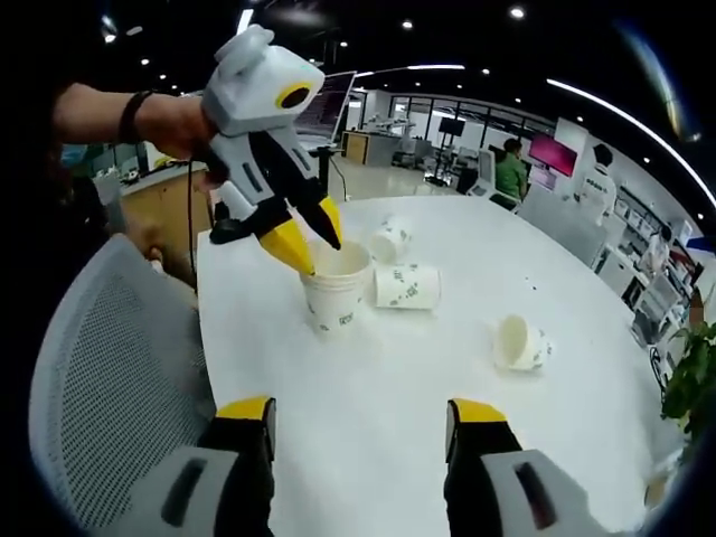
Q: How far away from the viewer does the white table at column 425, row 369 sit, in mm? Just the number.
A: 257
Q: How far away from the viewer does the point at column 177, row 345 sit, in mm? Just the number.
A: 213
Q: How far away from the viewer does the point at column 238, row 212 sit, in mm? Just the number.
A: 142
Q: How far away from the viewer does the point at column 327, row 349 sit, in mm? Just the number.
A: 266
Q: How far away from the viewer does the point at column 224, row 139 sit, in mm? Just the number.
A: 122
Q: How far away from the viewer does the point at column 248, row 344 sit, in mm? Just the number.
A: 255
